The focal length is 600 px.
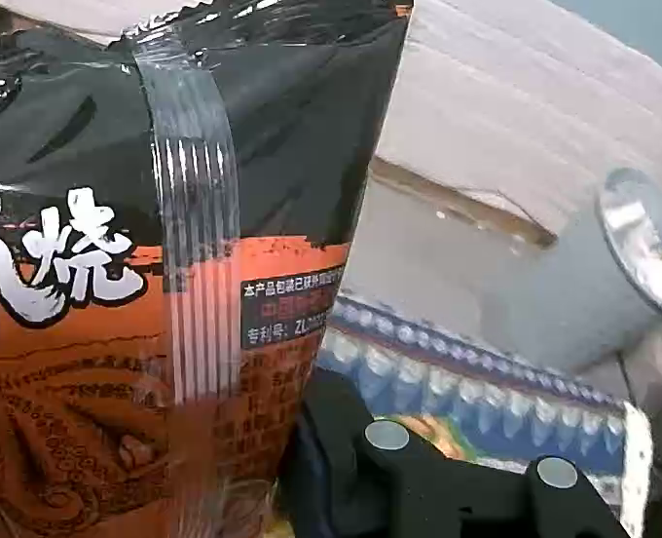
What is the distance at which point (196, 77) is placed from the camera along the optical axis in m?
0.070

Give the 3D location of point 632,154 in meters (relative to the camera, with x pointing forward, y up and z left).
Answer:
(0.884, 0.155, -0.506)

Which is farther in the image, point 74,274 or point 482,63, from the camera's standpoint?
point 482,63

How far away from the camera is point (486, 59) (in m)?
0.816

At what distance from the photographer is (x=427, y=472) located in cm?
8.2

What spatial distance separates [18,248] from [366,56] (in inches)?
2.00

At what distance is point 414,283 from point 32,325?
895mm

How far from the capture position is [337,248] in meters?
0.082

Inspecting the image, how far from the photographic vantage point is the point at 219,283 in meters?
0.073

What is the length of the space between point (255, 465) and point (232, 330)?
2.8cm

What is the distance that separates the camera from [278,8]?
0.077 m

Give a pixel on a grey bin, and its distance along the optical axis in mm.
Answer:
(633,270), 728 mm

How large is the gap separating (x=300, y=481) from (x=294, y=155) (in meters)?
0.050

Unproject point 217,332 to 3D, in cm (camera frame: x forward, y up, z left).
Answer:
(7.6, -0.8, 1.4)

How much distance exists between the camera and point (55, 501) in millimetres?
80

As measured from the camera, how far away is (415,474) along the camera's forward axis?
0.081 meters

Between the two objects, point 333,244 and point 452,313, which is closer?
point 333,244

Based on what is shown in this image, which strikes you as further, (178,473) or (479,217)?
(479,217)
